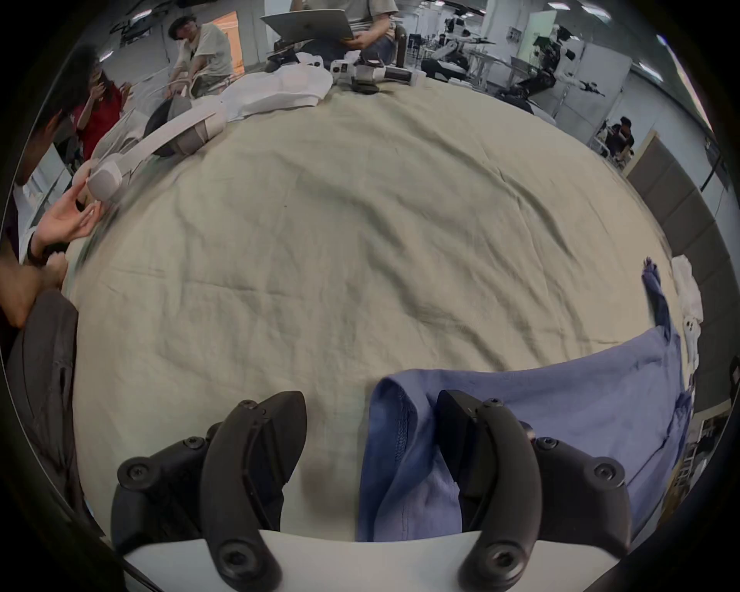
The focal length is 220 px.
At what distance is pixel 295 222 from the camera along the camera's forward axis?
14.5 cm

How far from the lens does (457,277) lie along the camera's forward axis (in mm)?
131

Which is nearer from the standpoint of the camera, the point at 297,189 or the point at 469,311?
the point at 469,311

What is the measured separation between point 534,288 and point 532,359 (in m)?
0.053

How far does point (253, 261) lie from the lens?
13.2cm

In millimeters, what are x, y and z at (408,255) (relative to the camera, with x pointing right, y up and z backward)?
(24, 26, -136)

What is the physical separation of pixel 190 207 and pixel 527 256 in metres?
0.307

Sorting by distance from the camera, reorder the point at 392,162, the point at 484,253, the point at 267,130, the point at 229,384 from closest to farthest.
the point at 229,384, the point at 484,253, the point at 392,162, the point at 267,130

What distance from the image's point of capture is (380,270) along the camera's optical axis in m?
0.131

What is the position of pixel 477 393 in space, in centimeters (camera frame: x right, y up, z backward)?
(6.9, -6.2, -12.1)

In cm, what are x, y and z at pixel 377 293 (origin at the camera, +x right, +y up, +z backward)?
(0.4, 0.2, -12.5)

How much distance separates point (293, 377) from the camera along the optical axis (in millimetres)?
106

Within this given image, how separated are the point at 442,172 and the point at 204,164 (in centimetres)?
27.6

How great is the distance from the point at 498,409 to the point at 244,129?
401 millimetres

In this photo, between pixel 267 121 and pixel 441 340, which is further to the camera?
pixel 267 121

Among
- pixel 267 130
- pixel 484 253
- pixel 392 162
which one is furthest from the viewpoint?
pixel 267 130

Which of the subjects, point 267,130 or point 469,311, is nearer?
point 469,311

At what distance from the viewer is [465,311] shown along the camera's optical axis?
0.402 feet

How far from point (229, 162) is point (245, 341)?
21.0 cm

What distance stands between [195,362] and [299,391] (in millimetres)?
73

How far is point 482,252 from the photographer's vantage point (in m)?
0.141

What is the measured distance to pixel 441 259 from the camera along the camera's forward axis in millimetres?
136

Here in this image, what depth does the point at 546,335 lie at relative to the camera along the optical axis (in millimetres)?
118
